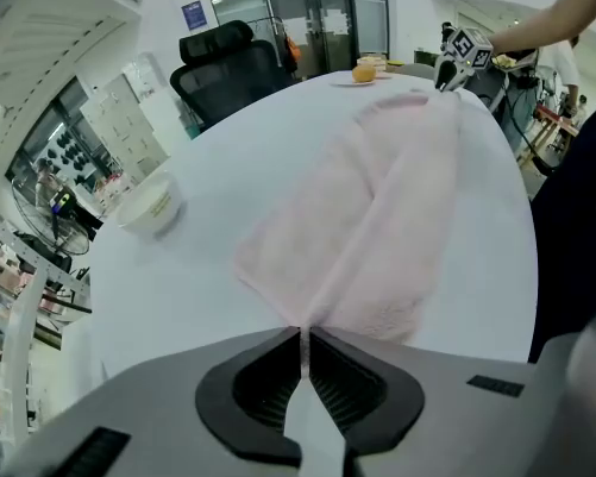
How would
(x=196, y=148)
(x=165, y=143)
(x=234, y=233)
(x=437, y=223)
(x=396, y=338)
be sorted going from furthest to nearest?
(x=165, y=143)
(x=196, y=148)
(x=234, y=233)
(x=437, y=223)
(x=396, y=338)

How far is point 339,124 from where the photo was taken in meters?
0.289

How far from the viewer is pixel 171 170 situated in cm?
32.8

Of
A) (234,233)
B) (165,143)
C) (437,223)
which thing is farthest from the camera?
(165,143)

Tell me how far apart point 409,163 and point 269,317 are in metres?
0.226

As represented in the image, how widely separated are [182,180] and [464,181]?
434 millimetres

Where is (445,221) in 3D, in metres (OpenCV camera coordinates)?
(0.142, -0.016, 0.142)

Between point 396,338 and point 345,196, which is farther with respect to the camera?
point 345,196

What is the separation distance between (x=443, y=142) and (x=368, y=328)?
0.928 ft

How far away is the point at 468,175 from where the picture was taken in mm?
170

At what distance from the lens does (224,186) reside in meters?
0.243

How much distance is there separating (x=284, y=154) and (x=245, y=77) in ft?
2.674

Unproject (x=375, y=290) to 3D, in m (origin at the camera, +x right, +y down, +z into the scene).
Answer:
(0.057, 0.039, 0.124)

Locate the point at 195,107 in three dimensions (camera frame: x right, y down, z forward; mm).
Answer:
(-475, -599, 655)

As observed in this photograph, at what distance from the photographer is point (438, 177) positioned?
169mm

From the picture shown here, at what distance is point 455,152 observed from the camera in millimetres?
193

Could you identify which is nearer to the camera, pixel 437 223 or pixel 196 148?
pixel 437 223

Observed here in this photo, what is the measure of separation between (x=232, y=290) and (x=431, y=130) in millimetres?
362

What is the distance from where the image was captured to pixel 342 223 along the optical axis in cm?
16.4

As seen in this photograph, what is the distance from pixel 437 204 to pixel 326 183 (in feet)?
0.398

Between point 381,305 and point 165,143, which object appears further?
point 165,143

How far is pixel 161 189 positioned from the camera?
7.86 inches

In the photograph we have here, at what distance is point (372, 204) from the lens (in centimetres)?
16.3
